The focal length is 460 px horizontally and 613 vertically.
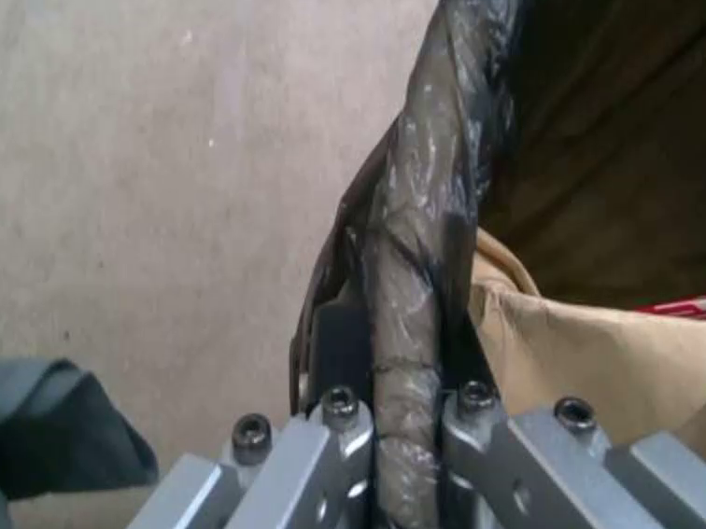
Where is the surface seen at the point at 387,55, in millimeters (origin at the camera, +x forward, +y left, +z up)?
(762, -57, 259)

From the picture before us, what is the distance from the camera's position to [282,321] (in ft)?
1.798

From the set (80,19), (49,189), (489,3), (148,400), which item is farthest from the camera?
(80,19)

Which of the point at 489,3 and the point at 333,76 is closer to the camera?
the point at 489,3

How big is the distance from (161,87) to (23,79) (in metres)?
0.230

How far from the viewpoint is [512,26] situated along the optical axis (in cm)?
15.2

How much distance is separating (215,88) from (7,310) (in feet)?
1.211

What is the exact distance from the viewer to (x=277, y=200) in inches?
24.65

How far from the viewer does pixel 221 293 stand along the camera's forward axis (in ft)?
1.845

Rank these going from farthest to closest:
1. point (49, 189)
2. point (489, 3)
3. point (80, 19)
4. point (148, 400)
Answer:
point (80, 19), point (49, 189), point (148, 400), point (489, 3)

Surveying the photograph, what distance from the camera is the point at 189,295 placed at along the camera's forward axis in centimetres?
56.1

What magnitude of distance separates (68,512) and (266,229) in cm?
32.6

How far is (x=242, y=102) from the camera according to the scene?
70.8 cm

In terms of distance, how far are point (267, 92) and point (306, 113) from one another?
0.239 feet

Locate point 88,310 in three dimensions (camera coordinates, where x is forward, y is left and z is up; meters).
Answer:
(0.550, 0.323, -0.042)

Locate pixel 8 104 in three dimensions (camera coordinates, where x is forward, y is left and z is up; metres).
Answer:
(0.703, 0.539, 0.188)

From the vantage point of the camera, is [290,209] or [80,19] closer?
[290,209]

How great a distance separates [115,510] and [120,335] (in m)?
0.150

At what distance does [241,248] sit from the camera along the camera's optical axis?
59.1 cm

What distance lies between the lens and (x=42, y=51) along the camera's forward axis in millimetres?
761

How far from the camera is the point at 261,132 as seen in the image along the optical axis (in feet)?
2.233

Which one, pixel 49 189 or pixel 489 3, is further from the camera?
pixel 49 189

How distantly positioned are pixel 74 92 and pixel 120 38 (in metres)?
0.114
